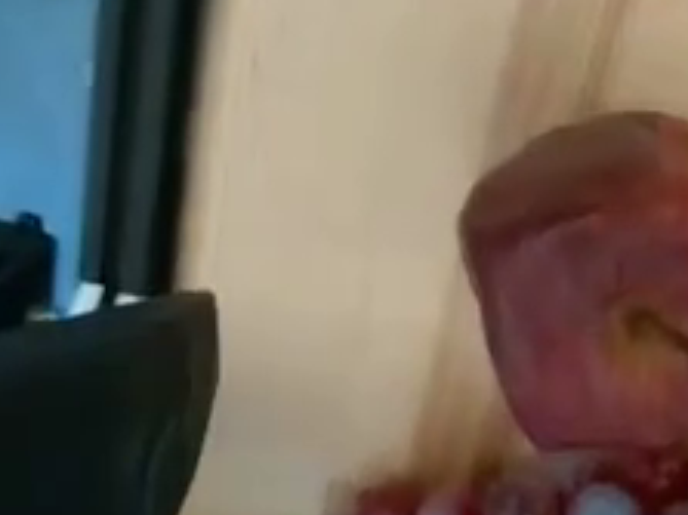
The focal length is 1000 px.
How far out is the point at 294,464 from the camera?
290mm

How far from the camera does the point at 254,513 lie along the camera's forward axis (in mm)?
301

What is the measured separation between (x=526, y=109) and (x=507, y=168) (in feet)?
0.14

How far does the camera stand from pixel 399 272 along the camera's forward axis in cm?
25.7

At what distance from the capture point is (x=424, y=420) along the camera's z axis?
10.74 inches

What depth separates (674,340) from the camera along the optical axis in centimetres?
17.2

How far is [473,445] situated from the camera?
272 millimetres

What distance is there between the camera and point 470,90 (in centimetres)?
23.2

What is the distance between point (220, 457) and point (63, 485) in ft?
0.71

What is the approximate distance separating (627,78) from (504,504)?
0.357ft

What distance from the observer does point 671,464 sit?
249 millimetres

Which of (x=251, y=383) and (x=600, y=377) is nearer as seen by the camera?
(x=600, y=377)

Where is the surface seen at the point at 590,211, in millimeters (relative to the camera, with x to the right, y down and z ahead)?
(42, -8, 168)

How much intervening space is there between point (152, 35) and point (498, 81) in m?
0.08

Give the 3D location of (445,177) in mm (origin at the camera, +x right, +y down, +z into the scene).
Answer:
(25, -20, 243)

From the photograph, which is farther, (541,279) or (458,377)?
(458,377)

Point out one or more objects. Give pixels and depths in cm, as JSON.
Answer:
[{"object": "dull red apple-like fruit", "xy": [627, 288], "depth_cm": 17.0}]

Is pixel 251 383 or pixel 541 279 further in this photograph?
pixel 251 383
